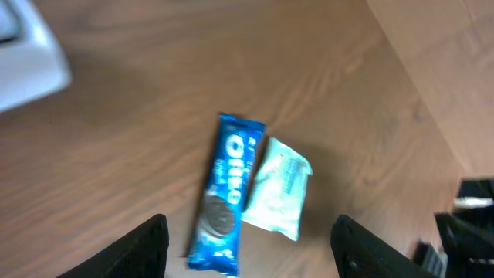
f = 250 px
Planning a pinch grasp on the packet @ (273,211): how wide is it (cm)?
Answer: 7.5 centimetres
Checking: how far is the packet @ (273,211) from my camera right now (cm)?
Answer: 33.3 centimetres
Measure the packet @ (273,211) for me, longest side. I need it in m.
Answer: 0.116 metres
